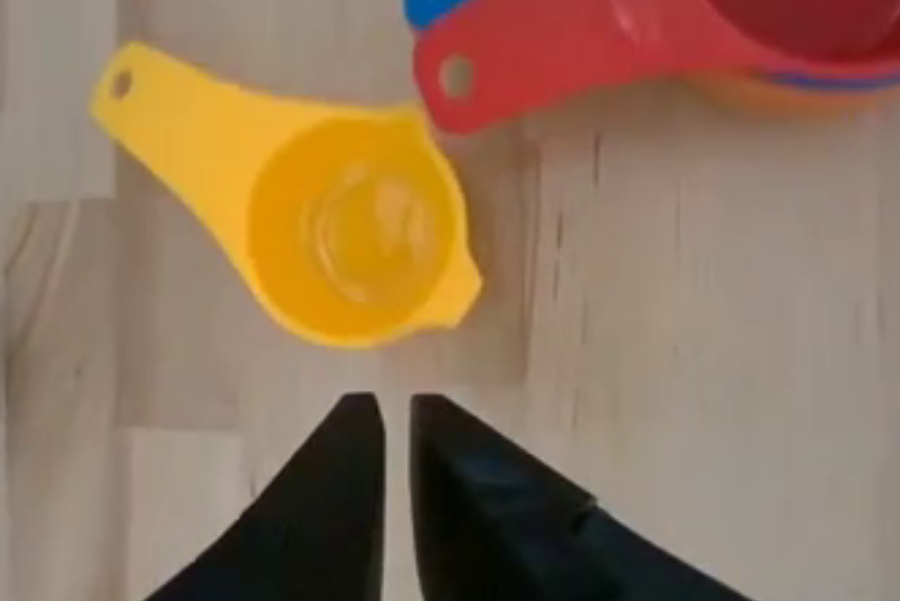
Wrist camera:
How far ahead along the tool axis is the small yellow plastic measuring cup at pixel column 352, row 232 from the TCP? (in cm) The small yellow plastic measuring cup is 17 cm ahead.
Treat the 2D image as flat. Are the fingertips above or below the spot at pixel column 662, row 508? In the 2D image, the fingertips are above the spot at pixel column 662, row 508.
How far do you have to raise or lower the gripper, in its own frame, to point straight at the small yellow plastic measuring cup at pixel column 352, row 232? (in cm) The TCP, moving up or down in the gripper's own frame to center on the small yellow plastic measuring cup at pixel column 352, row 232, needs to go 3 cm down.
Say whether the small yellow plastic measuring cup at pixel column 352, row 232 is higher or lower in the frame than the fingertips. In the frame, the small yellow plastic measuring cup at pixel column 352, row 232 appears higher than the fingertips.
